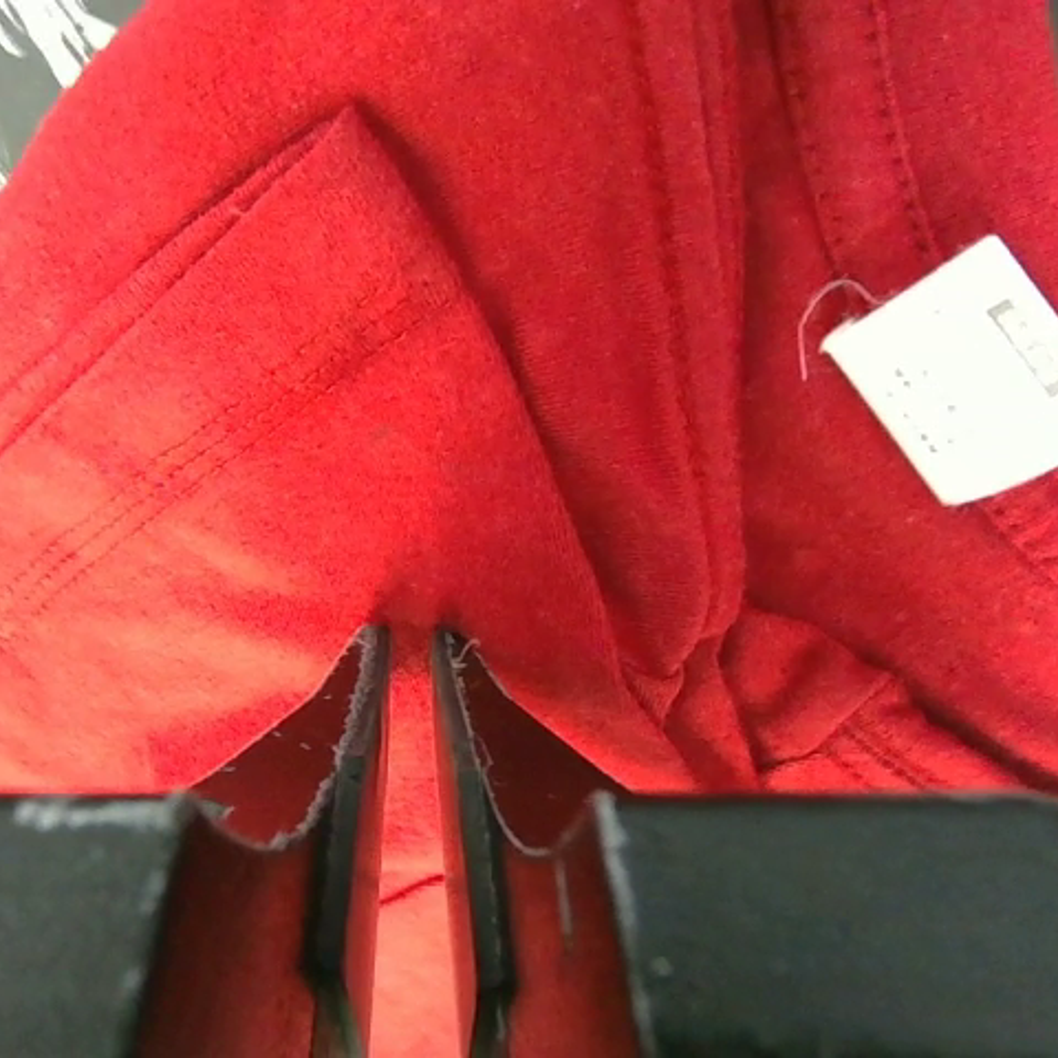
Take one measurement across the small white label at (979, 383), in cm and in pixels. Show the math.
Real size ≈ 2.9 cm
Edge pixels: (908, 289), (1046, 473)
Apparent size = √((1046 − 908)² + (473 − 289)²) = 230 px
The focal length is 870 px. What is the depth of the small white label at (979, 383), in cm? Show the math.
Depth = focal length × real size ÷ apparent size = 870 × 2.9 ÷ 230 = 11.0 cm
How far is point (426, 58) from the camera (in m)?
0.110
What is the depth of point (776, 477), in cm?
12.7
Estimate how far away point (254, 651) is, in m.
0.172
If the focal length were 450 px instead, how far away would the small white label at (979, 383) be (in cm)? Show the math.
Depth = focal length × real size ÷ apparent size = 450 × 2.9 ÷ 230 = 5.7 cm
